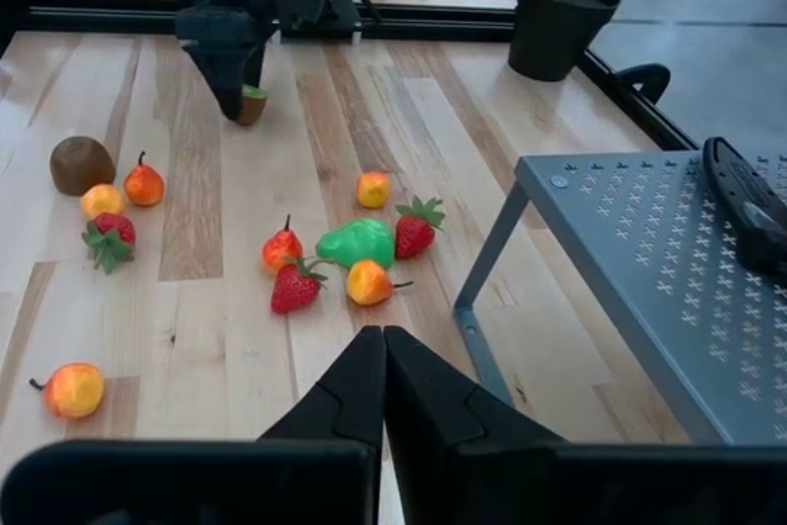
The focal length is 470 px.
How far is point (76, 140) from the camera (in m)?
0.384
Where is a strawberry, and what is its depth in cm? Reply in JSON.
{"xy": [420, 219], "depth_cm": 37.4}
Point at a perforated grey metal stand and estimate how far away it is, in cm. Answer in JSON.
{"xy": [703, 314], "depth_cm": 19.2}
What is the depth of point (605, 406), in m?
0.312
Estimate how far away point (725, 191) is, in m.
0.231
